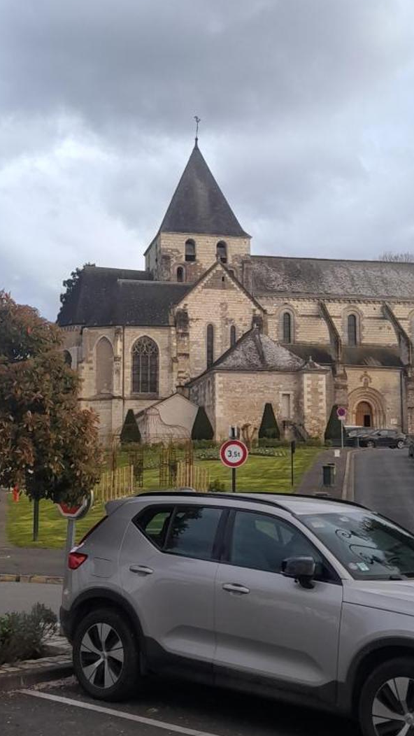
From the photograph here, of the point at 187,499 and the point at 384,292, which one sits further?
the point at 384,292

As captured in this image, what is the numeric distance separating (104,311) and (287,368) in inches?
582

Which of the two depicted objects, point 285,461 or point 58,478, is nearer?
point 58,478

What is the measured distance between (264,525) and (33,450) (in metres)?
2.61

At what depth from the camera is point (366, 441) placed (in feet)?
200

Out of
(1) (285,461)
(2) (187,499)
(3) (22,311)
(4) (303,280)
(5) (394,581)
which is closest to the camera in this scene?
(5) (394,581)

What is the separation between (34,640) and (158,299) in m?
60.6

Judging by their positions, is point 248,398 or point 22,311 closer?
point 22,311

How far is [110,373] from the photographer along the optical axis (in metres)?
66.5

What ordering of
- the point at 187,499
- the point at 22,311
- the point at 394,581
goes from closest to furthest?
the point at 394,581 → the point at 187,499 → the point at 22,311

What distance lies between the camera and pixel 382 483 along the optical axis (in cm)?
3500

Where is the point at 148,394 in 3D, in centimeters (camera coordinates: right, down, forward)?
(-414, 193, 6630)

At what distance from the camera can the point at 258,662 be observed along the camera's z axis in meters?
6.29

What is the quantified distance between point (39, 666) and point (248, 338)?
2216 inches

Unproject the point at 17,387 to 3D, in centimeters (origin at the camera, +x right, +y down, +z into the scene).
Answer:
(-170, 18, 839)

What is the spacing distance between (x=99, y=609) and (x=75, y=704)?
74cm

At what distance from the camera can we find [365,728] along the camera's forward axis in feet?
18.8

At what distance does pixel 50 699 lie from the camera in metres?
7.40

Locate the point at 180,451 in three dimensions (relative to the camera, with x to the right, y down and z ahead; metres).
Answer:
(-1.32, 4.13, 45.95)

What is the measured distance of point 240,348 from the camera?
2490 inches

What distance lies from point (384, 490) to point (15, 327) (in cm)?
2562

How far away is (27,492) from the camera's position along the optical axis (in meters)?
9.21

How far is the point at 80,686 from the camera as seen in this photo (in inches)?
300
